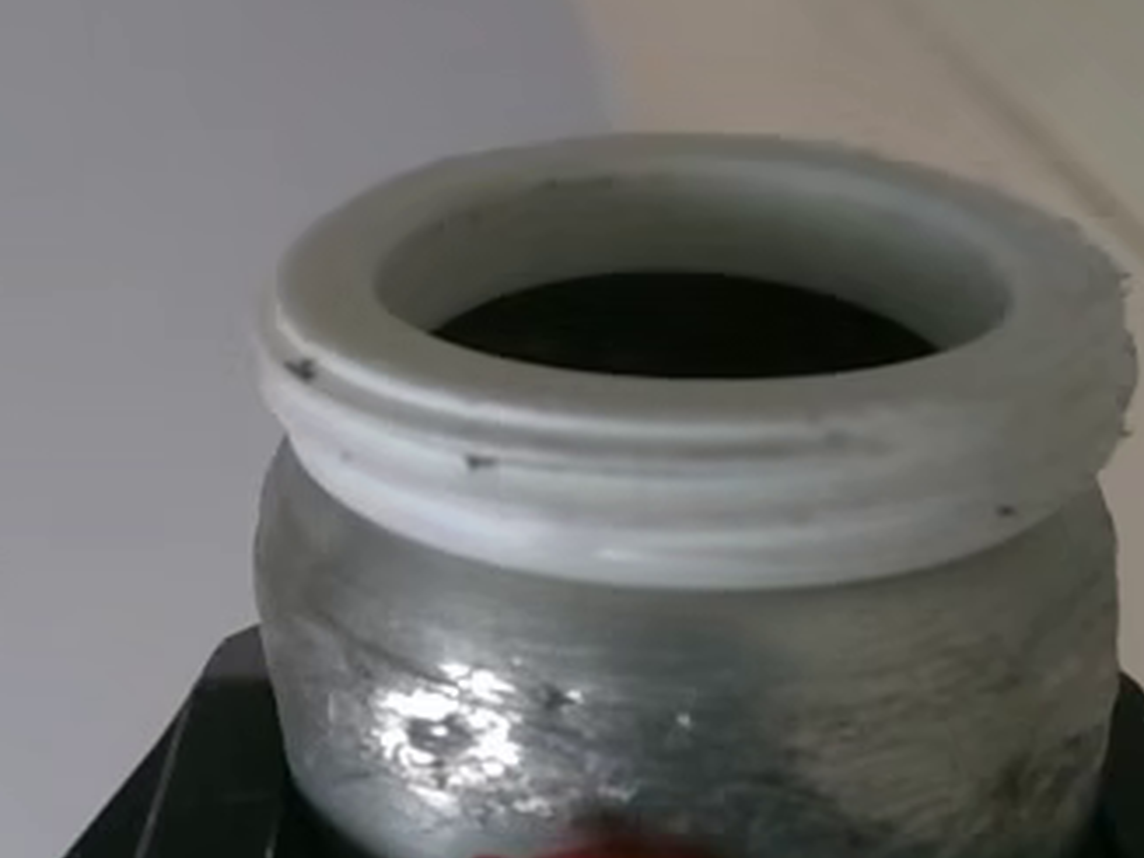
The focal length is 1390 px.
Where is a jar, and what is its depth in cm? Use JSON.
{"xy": [690, 544], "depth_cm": 5.5}
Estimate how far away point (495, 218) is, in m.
0.070
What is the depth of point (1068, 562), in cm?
6.2
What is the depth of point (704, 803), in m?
0.059
